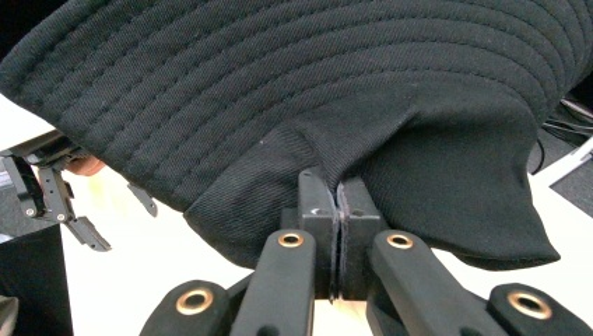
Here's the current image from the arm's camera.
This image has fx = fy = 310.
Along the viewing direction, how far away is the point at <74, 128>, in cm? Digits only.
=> 11.5
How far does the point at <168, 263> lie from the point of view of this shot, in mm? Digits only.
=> 344
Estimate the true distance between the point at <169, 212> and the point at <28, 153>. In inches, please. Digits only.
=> 6.3
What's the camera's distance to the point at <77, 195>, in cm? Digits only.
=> 40.0
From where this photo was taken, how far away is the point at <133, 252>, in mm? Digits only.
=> 351
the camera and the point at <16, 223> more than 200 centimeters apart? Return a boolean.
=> false
